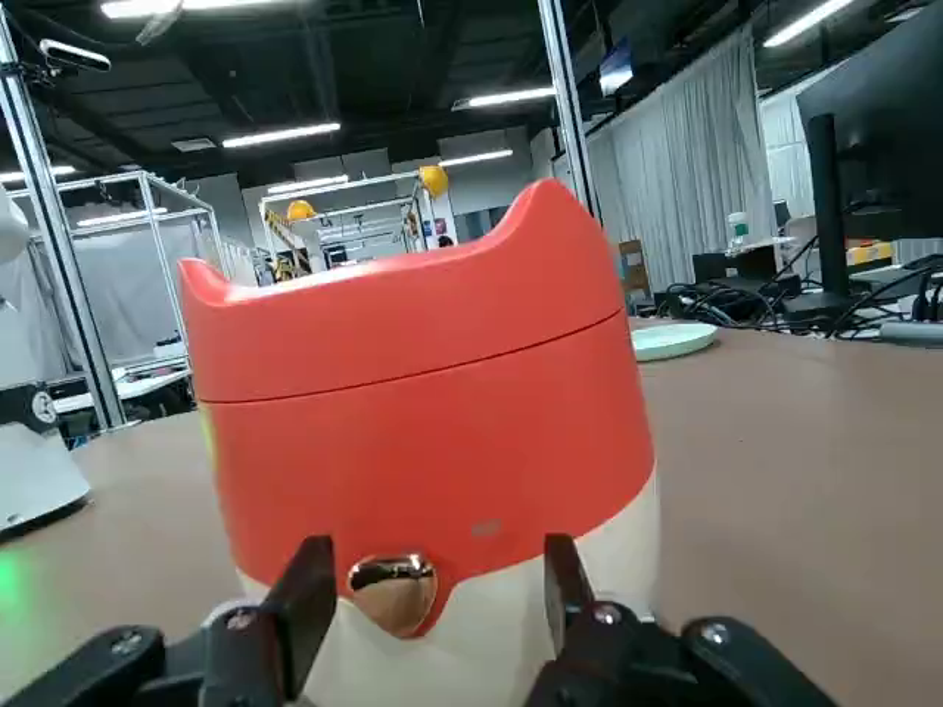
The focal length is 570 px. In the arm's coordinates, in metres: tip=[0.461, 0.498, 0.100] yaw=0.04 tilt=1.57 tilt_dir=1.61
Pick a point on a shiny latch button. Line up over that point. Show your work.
Shiny latch button: at (391, 585)
Going straight down, the gripper lands: below the image
Offset right in the image ≈ -0.017 m
Offset up in the image ≈ 0.004 m
Image right, in the arm's axes = (cos(yaw), sin(yaw)) = (cos(0.04), sin(0.04)) = (0.999, 0.040)
Image up, in the arm's axes = (-sin(yaw), cos(yaw)) = (-0.040, 0.999)
Move = offset right × image right + offset up × image up = -0.017 × (0.999, 0.040) + 0.004 × (-0.040, 0.999) = (-0.017, 0.003) m
Target = tip + move = (0.461, 0.498) + (-0.017, 0.003) = (0.444, 0.501) m
Length of the move = √((-0.017)² + 0.003²) = 0.017 m
Already lined up (within 0.02 m)? 0.017 < 0.02, so yes
